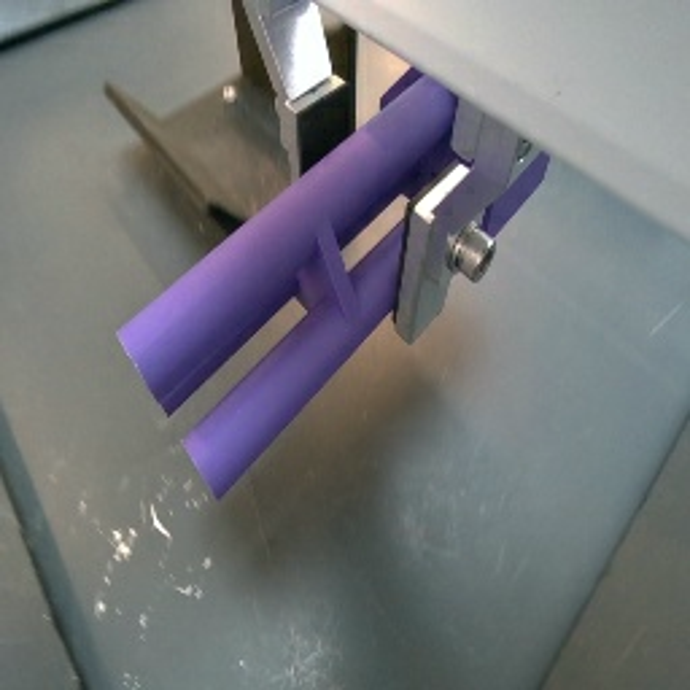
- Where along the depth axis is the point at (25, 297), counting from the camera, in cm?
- 23.1 centimeters.
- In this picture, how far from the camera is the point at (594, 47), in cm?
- 5.7 centimeters.
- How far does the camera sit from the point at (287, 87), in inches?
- 5.3 inches.
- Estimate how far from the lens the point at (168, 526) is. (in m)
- 0.174 meters.
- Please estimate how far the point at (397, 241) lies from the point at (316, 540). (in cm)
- 9.5 centimeters.
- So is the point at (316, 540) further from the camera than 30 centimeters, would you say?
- No.
